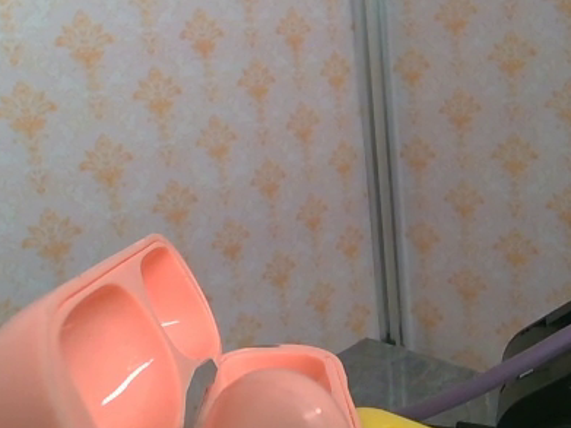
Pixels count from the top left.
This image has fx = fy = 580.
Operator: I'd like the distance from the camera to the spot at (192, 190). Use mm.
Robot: 665 millimeters
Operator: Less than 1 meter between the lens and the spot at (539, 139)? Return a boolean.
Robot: true
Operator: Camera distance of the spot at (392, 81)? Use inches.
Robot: 32.7 inches
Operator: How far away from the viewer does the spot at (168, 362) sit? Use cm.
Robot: 7.6 centimeters
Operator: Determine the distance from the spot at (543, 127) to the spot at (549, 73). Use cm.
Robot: 6.3 centimeters
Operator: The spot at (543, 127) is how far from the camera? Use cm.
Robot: 69.2 centimeters
